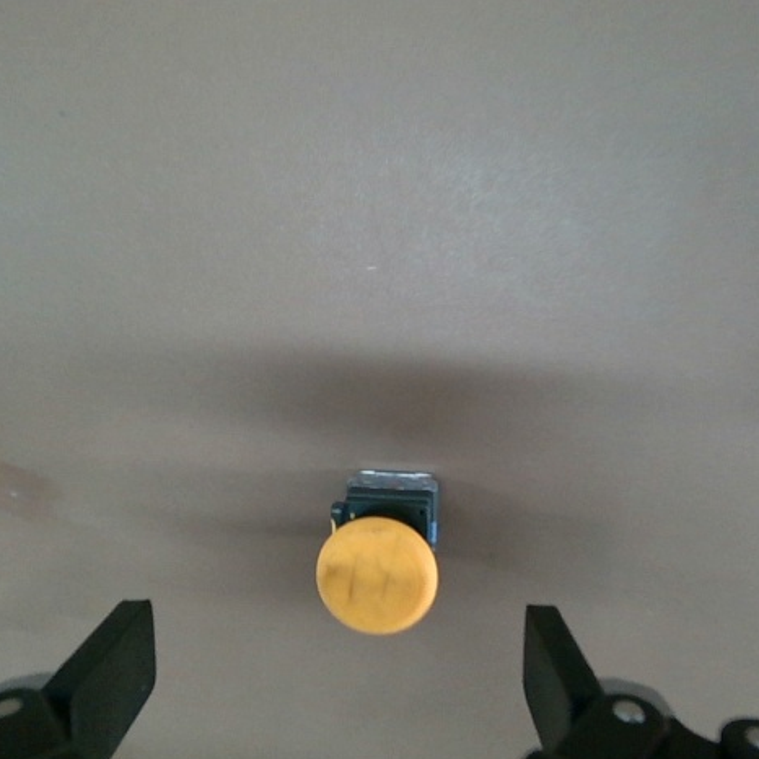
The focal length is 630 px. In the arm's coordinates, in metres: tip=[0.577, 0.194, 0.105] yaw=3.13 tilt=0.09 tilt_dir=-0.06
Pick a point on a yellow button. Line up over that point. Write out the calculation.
Yellow button: pixel (377, 575)
Going straight down, the gripper lands at: (361, 568)
Error right in the picture ≈ 0.005 m
Error up in the picture ≈ -0.003 m
Picture right, in the arm's axes = (cos(yaw), sin(yaw)) = (cos(3.13), sin(3.13)) = (-1.000, 0.012)
Picture up, in the arm's axes = (-sin(yaw), cos(yaw)) = (-0.012, -1.000)
Move = error right × picture right + error up × picture up = 0.005 × (-1.000, 0.012) + (-0.003) × (-0.012, -1.000) = (-0.005, 0.003) m
New position = tip + move = (0.577, 0.194) + (-0.005, 0.003) = (0.572, 0.197) m
Distance to move = √((-0.005)² + 0.003²) = 0.006 m
Lined up before moving (within 0.02 m)? 0.006 < 0.02, so yes
